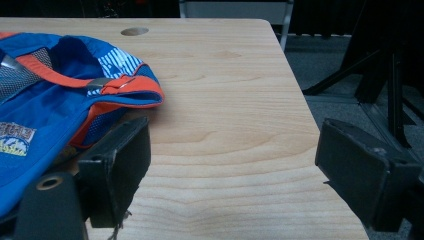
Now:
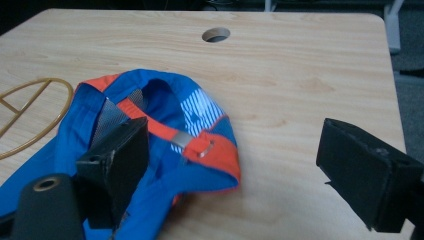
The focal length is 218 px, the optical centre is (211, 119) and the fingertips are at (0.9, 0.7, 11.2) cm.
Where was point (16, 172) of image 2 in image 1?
out of view
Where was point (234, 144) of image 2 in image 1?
[156, 81]
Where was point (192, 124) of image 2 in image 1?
[112, 75]
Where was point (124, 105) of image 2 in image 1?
[26, 60]
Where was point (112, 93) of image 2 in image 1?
[10, 46]
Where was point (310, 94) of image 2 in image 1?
[223, 59]
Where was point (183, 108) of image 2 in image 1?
[101, 62]
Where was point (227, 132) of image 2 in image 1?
[148, 74]
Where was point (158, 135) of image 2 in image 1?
[72, 86]
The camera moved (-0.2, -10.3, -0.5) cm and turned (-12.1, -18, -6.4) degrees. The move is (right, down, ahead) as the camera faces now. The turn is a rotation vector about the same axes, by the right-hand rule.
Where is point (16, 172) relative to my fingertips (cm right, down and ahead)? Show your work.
In image 1: out of view, so can't triangulate
Depth by eye ≈ 24.4 cm
Right of the camera ≈ -22.0 cm
Down from the camera ≈ 6.0 cm
Offset = (right, down, depth) - fingertips = (-22.0, 6.0, 24.4) - (0.9, 0.7, 11.2) = (-22.9, 5.3, 13.2) cm
If I closed now, would that point be between the fingertips? no
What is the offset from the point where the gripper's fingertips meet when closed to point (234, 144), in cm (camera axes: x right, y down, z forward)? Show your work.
In image 1: (156, 81)
Lens distortion: small
Corrected for the turn = (156, 81) rotated by (12.1, 18, 6.4) degrees = (232, 30)
Parallax in y = 30 - 144 = -114 px
Pixels from centre = 30 - 119 = -89 px
Depth = (focal length × move down - pixels from centre × move ahead) / parallax = (218 × (-10.3) - (-89) × (-0.5)) / (-114) = (-2245.4 - 44.5) / (-114) = -2289.9 / (-114) = 20.1 cm
Right of the camera = (x - centre x) × depth / focal length = (234 - 211) × 20.1 / 218 = 2.1 cm
Down from the camera = (y - centre y) × depth / focal length = (144 - 119) × 20.1 / 218 = 2.3 cm
Offset = (right, down, depth) - fingertips = (2.1, 2.3, 20.1) - (0.9, 0.7, 11.2) = (1.2, 1.6, 8.9) cm
If I closed now, would that point be between the fingertips? no
